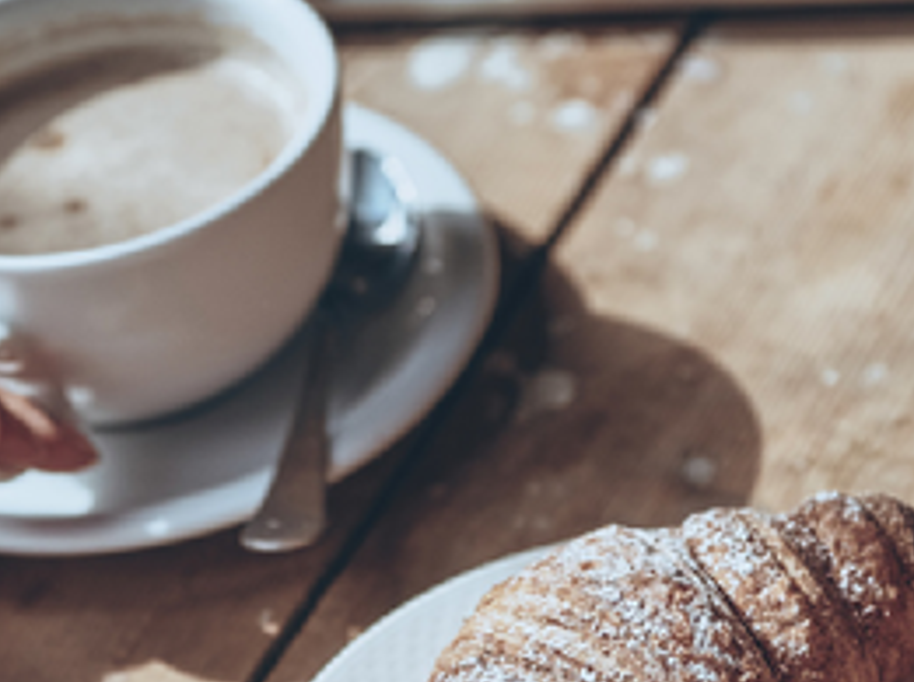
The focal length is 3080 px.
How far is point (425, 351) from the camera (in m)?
0.696
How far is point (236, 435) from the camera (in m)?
0.691
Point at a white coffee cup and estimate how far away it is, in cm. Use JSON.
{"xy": [110, 285], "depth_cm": 64.4}
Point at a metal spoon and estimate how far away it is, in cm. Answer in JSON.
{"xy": [327, 330], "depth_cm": 70.1}
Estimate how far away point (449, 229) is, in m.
0.731
